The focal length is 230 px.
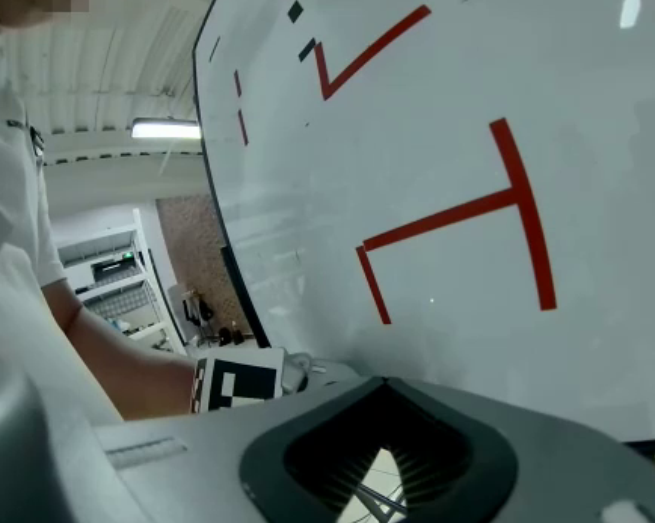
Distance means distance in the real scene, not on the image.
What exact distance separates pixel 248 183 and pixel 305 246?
0.533 feet

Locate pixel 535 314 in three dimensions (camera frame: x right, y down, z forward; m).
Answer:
(0.132, 0.036, 0.106)

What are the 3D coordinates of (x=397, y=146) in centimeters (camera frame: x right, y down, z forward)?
(4.8, -8.6, 15.2)

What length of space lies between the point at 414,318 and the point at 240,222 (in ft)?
1.142

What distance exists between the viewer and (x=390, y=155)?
15.9cm

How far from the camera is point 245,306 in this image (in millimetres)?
516

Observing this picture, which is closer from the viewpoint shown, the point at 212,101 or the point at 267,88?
the point at 267,88

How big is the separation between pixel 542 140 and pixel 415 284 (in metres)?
0.135

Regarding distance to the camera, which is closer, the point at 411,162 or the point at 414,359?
the point at 411,162

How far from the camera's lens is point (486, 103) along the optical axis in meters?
0.096

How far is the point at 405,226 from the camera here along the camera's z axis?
0.167 meters

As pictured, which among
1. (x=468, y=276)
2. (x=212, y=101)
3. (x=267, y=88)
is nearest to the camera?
(x=468, y=276)

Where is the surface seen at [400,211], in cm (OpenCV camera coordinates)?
(5.5, -3.9, 16.6)

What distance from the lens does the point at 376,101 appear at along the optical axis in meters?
0.153

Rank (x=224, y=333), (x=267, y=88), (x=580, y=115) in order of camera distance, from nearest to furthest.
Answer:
1. (x=580, y=115)
2. (x=267, y=88)
3. (x=224, y=333)

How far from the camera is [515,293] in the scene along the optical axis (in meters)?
0.114

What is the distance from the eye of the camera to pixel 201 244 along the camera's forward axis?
488.7cm

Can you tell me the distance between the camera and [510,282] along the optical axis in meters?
0.115

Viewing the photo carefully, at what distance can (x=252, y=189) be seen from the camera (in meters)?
0.346

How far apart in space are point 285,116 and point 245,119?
11.9cm

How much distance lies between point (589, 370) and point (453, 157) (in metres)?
0.177

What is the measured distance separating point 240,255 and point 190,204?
17.814 ft

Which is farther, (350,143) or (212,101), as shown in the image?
(212,101)
